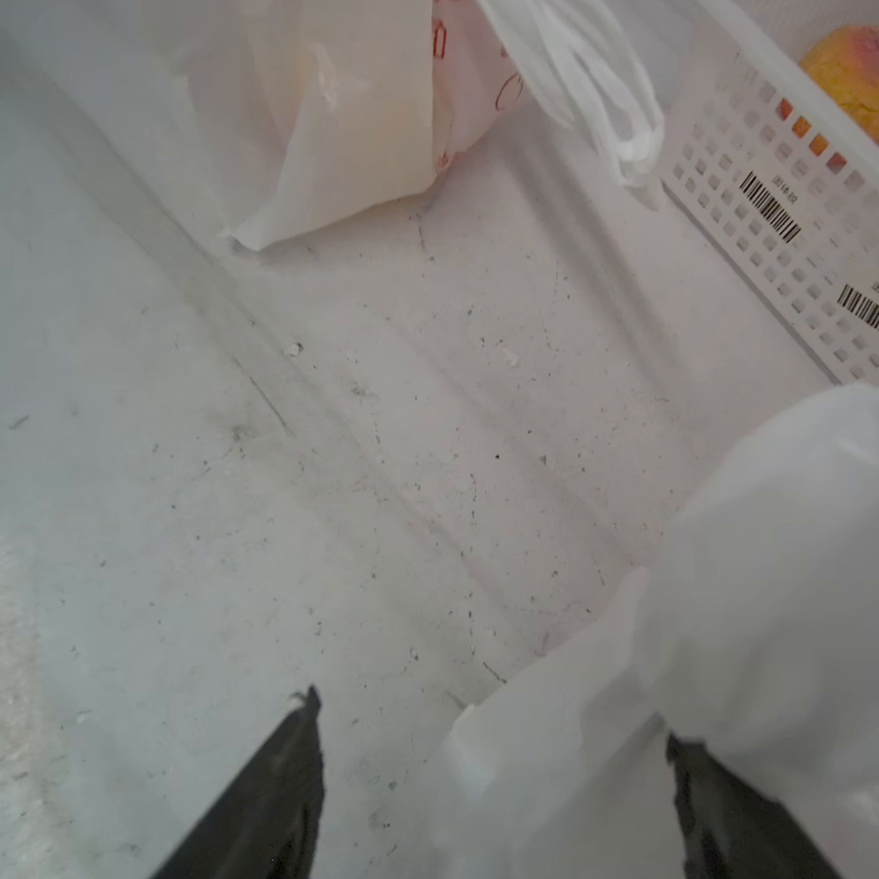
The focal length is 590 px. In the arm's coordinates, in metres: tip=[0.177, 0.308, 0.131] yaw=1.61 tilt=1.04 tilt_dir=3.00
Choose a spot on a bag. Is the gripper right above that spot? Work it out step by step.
Bag: at (290, 55)
Going straight down, the gripper lands at: (399, 763)
Offset right in the picture ≈ -0.068 m
Offset up in the picture ≈ 0.196 m
Picture right, in the arm's axes = (cos(yaw), sin(yaw)) = (cos(1.61), sin(1.61)) = (-0.039, 0.999)
Picture up, in the arm's axes = (-sin(yaw), cos(yaw)) = (-0.999, -0.039)
Move = offset right × picture right + offset up × picture up = -0.068 × (-0.039, 0.999) + 0.196 × (-0.999, -0.039) = (-0.193, -0.076) m
Target = tip + move = (0.177, 0.308) + (-0.193, -0.076) = (-0.016, 0.232) m
Length of the move = √((-0.193)² + (-0.076)²) = 0.207 m
Lined up (within 0.02 m)? 0.207 ≥ 0.02, so no
